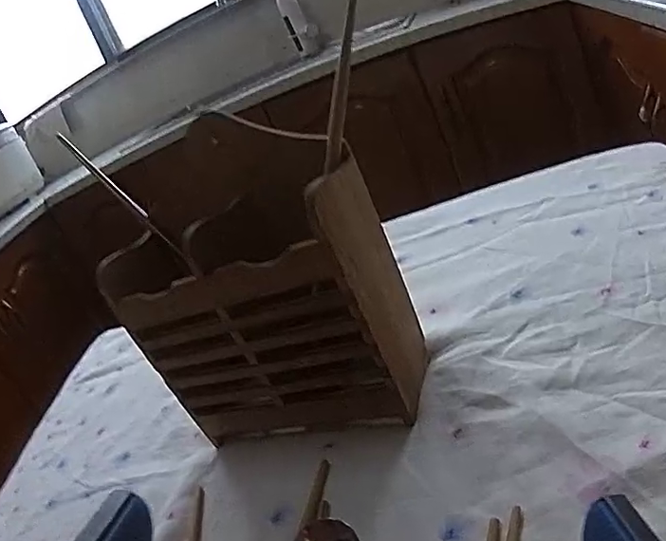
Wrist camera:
Work out how much farther the point at [92, 72] lies from the camera than the point at [313, 407] does. -> 1.70 meters
Is the point at [149, 88] farther from the camera than the point at [557, 140], or is it the other way around? -> the point at [149, 88]
Camera distance of the point at [369, 46]? -> 1.19 meters
What distance separates the point at [396, 54] from the camera? -> 1.19 meters
If I'm looking through this camera, how far away is the point at [85, 332]? -> 1.54 meters
how far is it the point at [557, 140] to the point at [369, 46] -> 0.46 meters
